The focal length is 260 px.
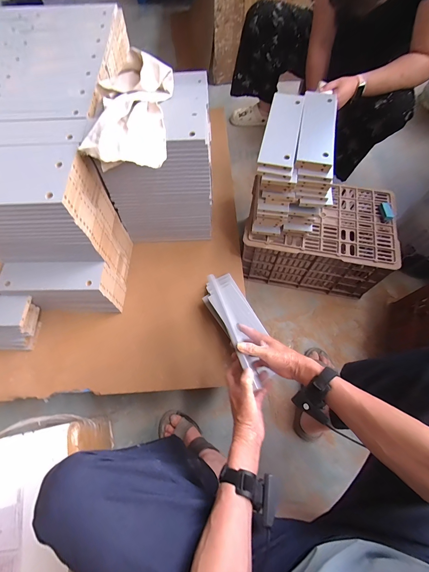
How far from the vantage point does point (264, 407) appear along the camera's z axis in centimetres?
81.6

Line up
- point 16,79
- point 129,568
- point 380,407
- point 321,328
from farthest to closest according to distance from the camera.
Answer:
1. point 321,328
2. point 16,79
3. point 380,407
4. point 129,568

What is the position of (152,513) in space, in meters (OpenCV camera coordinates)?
(-0.091, 0.335, 0.387)

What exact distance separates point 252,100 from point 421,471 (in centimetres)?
141.5

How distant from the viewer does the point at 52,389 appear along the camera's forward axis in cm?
71.8

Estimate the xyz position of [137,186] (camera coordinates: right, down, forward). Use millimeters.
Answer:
(-199, -259, 683)

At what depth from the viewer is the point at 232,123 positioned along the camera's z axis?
1284 millimetres

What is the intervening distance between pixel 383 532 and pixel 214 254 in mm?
723

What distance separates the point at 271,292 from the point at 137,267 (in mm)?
474

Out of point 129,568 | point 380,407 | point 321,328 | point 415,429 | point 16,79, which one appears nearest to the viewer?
point 129,568

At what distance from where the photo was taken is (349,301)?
936 millimetres

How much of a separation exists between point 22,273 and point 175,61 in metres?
1.563

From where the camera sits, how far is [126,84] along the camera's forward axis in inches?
23.80

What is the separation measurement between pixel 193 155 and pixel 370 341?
807 millimetres

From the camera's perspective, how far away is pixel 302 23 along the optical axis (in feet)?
2.953

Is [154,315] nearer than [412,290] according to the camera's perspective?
Yes

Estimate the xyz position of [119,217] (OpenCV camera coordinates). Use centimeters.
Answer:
(-28.1, -20.3, 78.3)

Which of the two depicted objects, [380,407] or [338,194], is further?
[338,194]

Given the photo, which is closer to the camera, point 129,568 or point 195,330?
point 129,568

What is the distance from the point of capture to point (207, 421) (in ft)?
2.623

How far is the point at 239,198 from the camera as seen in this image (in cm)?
113.8

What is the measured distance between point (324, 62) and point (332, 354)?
3.242ft

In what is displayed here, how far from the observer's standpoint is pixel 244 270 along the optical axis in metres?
0.931
